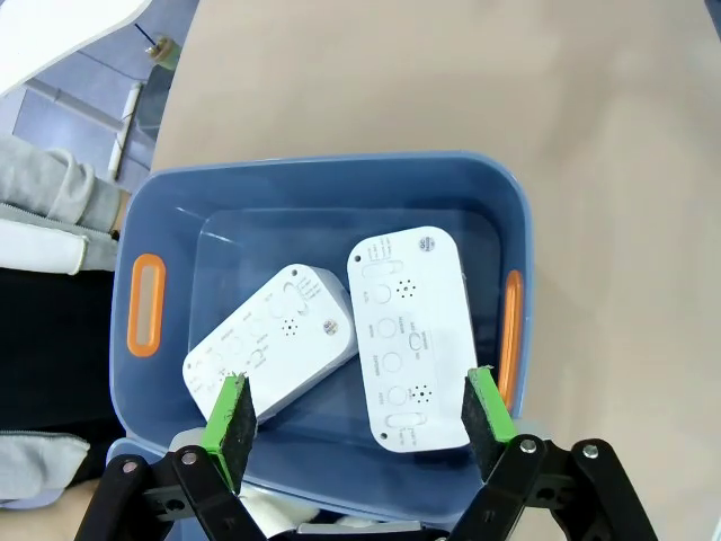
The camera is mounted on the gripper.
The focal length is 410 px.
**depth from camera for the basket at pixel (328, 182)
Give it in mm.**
The camera is 263 millimetres from the basket at pixel (328, 182).

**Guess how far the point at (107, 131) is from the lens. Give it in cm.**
151.4 centimetres, roughly.

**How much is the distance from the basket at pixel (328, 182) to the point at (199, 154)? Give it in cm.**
Straight line: 18.9 centimetres.

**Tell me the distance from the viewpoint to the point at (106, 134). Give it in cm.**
151.6 centimetres, roughly.

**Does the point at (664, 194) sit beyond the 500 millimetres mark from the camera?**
nope

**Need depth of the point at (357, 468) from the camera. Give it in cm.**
Estimated at 25.5 centimetres.

